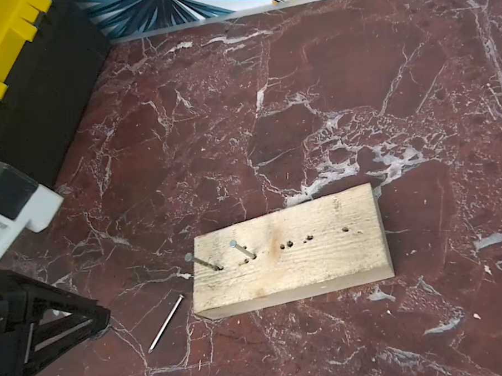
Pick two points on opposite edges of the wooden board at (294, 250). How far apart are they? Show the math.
True size ≈ 20.1 cm
Opposite edges: (195, 274), (383, 229)
Size in the image = √((383 - 195)² + (274 - 229)²) = 193 px
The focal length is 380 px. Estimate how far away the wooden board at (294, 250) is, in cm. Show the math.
Depth = focal length · true size / size in the image = 380 · 20.1 / 193 = 39.6 cm
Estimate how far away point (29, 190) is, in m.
0.278
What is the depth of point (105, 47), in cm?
69.3
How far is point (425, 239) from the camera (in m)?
0.368
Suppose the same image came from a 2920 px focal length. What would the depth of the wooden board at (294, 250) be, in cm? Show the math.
Depth = focal length · true size / size in the image = 2920 · 20.1 / 193 = 304.1 cm
